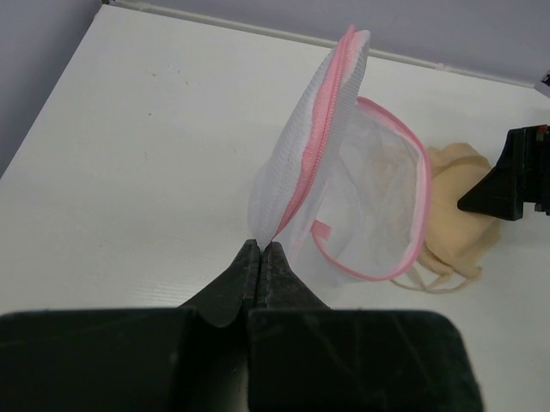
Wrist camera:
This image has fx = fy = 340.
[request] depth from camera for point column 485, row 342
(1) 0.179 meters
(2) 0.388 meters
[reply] (2)
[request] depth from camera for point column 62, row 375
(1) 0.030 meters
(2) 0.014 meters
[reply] (1)
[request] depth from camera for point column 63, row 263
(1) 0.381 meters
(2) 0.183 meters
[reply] (1)
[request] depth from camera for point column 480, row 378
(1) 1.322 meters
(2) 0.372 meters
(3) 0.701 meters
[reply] (2)
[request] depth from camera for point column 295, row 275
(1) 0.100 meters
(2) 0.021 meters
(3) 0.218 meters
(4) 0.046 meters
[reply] (1)
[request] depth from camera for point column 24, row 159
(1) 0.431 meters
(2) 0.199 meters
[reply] (1)
